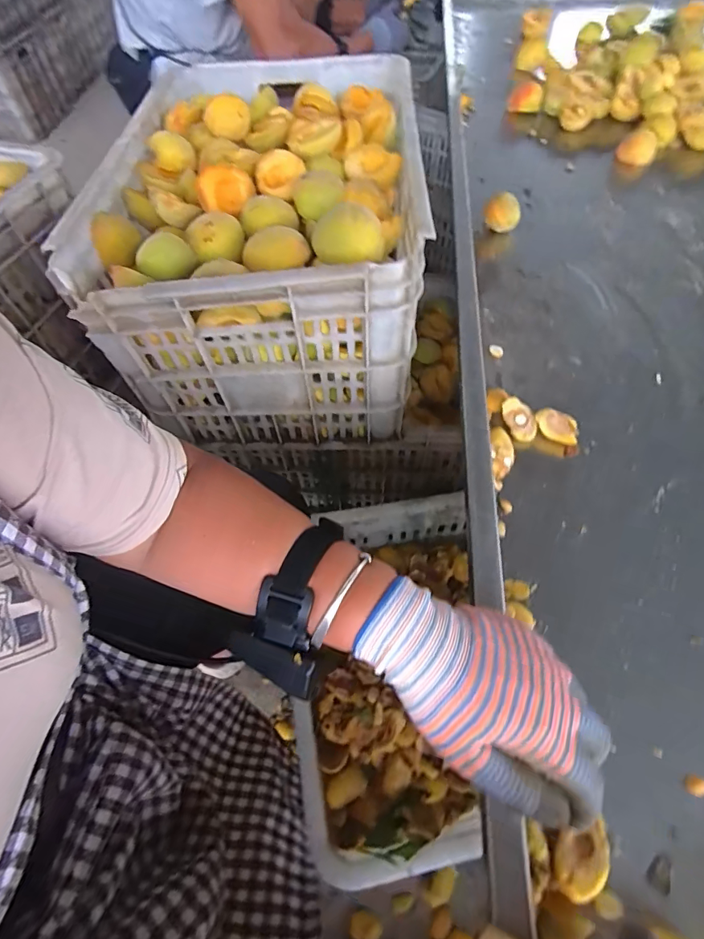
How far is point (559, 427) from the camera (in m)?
0.45
